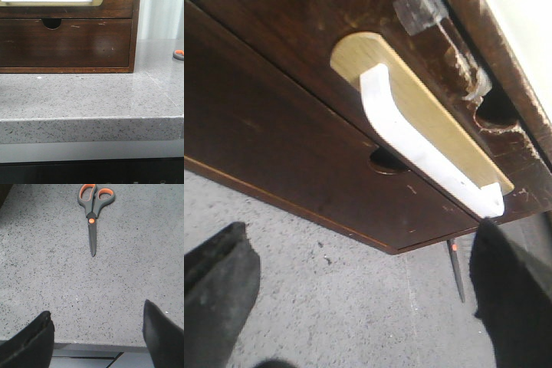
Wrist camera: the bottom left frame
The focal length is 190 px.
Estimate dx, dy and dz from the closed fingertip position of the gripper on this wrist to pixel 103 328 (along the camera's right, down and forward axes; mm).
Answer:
(10, 40, 135)

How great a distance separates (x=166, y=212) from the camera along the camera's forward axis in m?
0.395

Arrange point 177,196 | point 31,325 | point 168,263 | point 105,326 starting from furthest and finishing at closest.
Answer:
point 177,196, point 168,263, point 105,326, point 31,325

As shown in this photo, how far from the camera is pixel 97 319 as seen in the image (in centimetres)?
25.8

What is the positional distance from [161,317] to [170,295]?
20.6 centimetres

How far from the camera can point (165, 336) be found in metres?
0.086

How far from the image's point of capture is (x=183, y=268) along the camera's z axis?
316mm

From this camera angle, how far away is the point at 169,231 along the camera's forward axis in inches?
14.28

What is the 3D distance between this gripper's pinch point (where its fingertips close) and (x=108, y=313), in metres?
0.150

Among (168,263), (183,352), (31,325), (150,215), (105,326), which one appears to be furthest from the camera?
(150,215)

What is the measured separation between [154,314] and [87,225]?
28.1cm

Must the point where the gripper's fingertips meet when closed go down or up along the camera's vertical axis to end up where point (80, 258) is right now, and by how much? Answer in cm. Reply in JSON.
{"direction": "up", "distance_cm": 5.8}

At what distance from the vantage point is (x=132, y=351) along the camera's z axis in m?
0.253

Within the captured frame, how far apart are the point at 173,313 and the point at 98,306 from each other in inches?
4.28

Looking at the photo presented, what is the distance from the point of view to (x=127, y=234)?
34.9 centimetres

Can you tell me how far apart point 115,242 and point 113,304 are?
120 mm

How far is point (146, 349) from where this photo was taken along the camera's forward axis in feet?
0.810

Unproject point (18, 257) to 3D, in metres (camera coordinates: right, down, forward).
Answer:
(-0.117, -0.030, 0.303)

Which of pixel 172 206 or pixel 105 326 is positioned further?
pixel 172 206

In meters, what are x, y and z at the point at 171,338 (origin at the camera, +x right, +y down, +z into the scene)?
(0.033, 0.026, 0.080)

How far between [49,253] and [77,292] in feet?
0.283

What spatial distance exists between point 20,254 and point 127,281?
0.176m

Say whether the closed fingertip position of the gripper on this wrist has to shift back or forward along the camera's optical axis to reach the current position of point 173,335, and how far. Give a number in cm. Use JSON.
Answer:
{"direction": "back", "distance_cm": 3.6}

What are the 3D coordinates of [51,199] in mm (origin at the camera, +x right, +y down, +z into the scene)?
(-83, -156, 386)

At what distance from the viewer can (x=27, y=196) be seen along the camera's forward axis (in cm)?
38.6

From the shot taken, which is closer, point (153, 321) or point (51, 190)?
point (153, 321)

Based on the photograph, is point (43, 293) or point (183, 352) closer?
point (183, 352)
